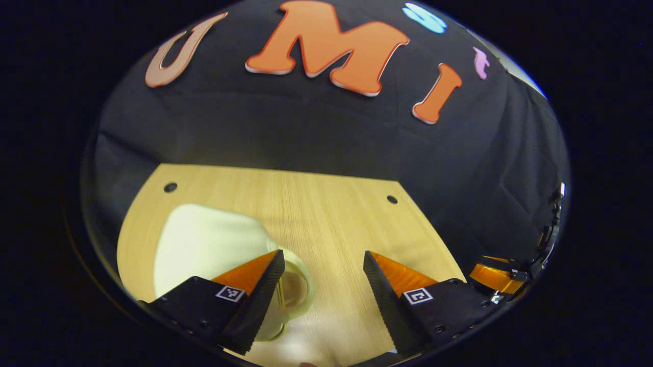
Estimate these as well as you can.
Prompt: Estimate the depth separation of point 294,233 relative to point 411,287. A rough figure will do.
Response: about 301 millimeters

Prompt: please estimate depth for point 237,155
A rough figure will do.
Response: about 459 millimeters

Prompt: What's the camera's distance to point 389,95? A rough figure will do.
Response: about 378 millimeters

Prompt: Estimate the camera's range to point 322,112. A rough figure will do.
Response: about 405 millimeters

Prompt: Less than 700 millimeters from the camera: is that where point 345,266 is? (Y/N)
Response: Y

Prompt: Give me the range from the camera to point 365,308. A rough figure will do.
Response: about 209 millimeters

